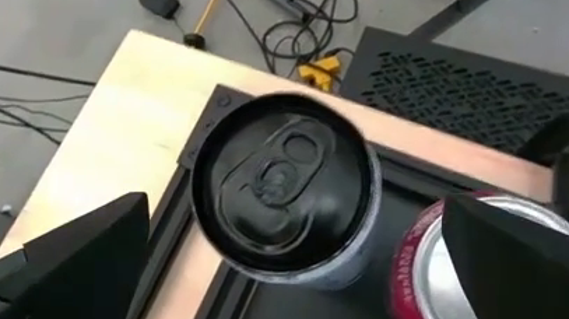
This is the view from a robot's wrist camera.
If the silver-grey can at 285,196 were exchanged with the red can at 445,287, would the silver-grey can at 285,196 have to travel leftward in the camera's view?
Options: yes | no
no
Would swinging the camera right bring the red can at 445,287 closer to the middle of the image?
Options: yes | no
yes
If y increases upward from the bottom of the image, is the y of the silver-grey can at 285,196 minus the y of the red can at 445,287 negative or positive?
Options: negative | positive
positive
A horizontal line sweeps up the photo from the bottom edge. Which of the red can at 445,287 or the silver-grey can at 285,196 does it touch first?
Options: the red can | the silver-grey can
the red can
